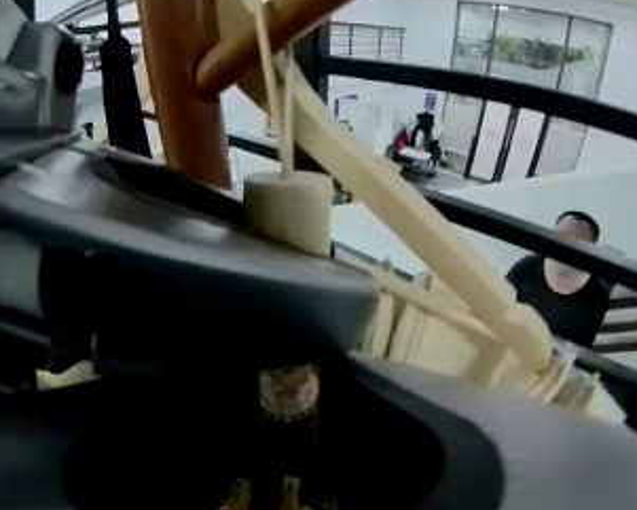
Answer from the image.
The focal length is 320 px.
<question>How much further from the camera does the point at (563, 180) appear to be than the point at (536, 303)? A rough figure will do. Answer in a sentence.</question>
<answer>Compared with the point at (536, 303), the point at (563, 180) is farther from the lens by 0.3 m.</answer>
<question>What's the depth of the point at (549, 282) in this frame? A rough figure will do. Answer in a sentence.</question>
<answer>Along the camera's viewing axis, the point at (549, 282) is 1.3 m out.</answer>
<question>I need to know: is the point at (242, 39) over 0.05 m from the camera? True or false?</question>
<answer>True.</answer>
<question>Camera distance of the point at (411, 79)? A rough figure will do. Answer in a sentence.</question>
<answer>The z-distance from the camera to the point at (411, 79) is 0.4 m.</answer>
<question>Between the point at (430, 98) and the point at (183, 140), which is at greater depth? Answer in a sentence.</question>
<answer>As for the point at (430, 98) and the point at (183, 140), the farther away is the point at (430, 98).</answer>
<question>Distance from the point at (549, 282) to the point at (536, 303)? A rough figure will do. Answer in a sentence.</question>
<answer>As the crow flies, the point at (536, 303) to the point at (549, 282) is 0.1 m.</answer>
